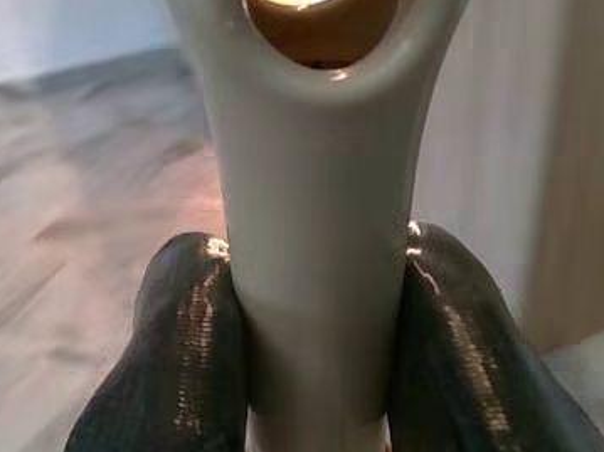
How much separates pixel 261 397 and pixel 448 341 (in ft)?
0.088

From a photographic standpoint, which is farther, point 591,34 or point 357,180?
point 591,34

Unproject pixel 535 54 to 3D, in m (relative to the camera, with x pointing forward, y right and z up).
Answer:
(0.895, 0.297, 0.219)

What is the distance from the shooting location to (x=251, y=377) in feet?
0.282

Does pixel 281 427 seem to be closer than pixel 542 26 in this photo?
Yes

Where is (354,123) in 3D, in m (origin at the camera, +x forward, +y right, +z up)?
(0.063, 0.005, 0.009)

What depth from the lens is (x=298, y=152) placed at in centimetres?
6.5

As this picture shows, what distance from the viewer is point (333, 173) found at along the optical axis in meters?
0.067

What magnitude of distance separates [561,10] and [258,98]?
88.4 cm

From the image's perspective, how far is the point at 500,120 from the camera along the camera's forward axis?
3.243 feet

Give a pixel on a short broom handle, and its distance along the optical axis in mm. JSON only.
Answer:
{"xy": [323, 136], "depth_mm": 64}

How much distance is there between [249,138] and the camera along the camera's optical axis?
0.065 meters

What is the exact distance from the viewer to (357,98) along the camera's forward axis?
0.062 metres

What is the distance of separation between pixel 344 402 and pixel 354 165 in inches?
1.32

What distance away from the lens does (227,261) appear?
82 millimetres

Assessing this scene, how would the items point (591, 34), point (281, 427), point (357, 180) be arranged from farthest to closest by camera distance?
point (591, 34) → point (281, 427) → point (357, 180)

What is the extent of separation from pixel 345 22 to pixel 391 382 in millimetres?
46

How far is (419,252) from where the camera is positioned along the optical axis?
0.289ft
